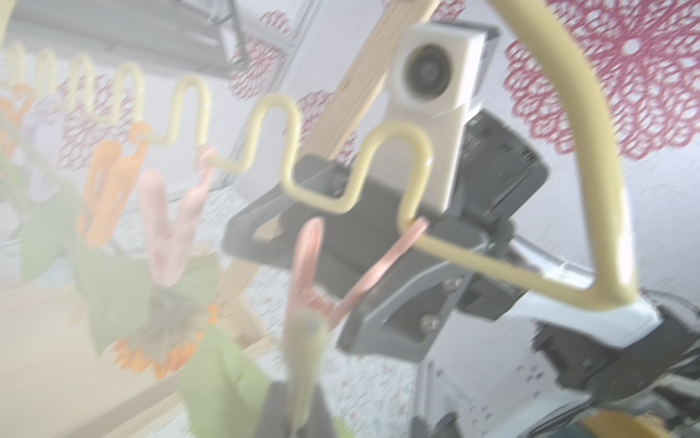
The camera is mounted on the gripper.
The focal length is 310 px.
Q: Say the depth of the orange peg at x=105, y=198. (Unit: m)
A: Approximately 0.148 metres.
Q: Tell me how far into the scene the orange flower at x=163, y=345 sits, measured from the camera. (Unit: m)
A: The depth is 0.234 metres.
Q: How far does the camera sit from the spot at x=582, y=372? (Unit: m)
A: Its depth is about 0.423 metres.
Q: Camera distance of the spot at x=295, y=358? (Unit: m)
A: 0.066 metres.
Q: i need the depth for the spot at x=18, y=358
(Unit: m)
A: I'd estimate 0.312 metres.
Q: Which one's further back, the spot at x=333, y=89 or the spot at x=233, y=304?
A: The more distant is the spot at x=333, y=89.
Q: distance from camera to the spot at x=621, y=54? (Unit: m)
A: Around 0.644 metres.
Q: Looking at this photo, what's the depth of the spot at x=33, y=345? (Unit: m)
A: Somewhere near 0.331 metres.
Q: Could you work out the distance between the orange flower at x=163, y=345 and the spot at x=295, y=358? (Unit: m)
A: That's roughly 0.231 metres.
